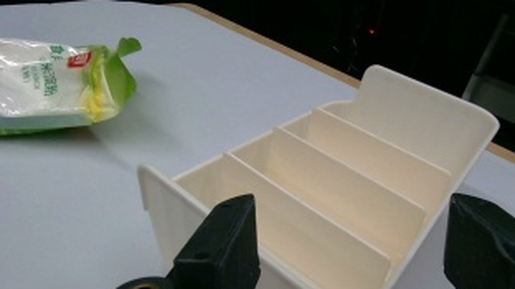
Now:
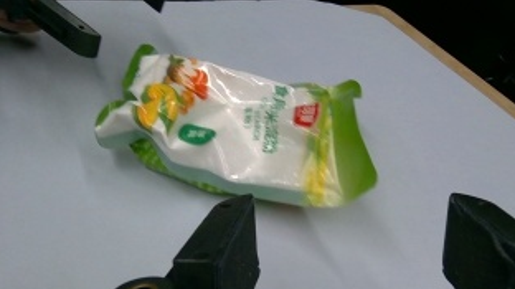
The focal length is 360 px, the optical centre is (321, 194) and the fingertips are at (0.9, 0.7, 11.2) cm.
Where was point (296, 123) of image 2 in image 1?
[70, 66]
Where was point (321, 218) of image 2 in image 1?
[112, 139]
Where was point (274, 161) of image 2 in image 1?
[55, 98]
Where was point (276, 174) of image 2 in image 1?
[56, 105]
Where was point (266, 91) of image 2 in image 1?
[43, 52]
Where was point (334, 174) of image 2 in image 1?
[108, 95]
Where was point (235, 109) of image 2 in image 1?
[12, 70]
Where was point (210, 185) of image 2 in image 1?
out of view
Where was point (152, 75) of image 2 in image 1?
out of view
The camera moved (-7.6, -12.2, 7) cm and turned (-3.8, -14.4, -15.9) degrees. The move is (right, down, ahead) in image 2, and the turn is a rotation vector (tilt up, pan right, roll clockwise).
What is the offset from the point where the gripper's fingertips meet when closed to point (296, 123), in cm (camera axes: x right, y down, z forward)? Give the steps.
In image 1: (70, 66)
Lens distortion: small
Without the rotation = (70, 66) rotated by (3.8, 14.4, 15.9) degrees = (222, 8)
Shift in y = 8 - 123 = -115 px
Pixels from centre = 8 - 194 = -186 px
Depth = (focal length * move down - pixels from centre * move ahead) / shift = (360 * (-12.2) - (-186) * 7) / (-115) = (-4392 - (-1302)) / (-115) = -3090 / (-115) = 26.9 cm
Right of the camera = (x - centre x) * depth / focal length = (296 - 321) * 26.9 / 360 = -1.9 cm
Down from the camera = (y - centre y) * depth / focal length = (123 - 194) * 26.9 / 360 = -5.3 cm
From the fingertips = (right, down, depth) - fingertips = (-1.9, -5.3, 26.9) - (0.9, 0.7, 11.2) = (-2.8, -6.0, 15.7) cm
Would closing now pinch that exact spot? no
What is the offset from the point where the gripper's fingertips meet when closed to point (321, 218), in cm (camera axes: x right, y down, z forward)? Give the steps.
In image 1: (112, 139)
Lens distortion: small
Without the rotation = (112, 139) rotated by (3.8, 14.4, 15.9) degrees = (240, 82)
Shift in y = 82 - 218 = -136 px
Pixels from centre = 82 - 194 = -112 px
Depth = (focal length * move down - pixels from centre * move ahead) / shift = (360 * (-12.2) - (-112) * 7) / (-136) = (-4392 - (-784)) / (-136) = -3608 / (-136) = 26.5 cm
Right of the camera = (x - centre x) * depth / focal length = (321 - 321) * 26.5 / 360 = 0.0 cm
Down from the camera = (y - centre y) * depth / focal length = (218 - 194) * 26.5 / 360 = 1.8 cm
From the fingertips = (right, down, depth) - fingertips = (0.0, 1.8, 26.5) - (0.9, 0.7, 11.2) = (-0.9, 1.1, 15.3) cm
Would closing now pinch that exact spot? no
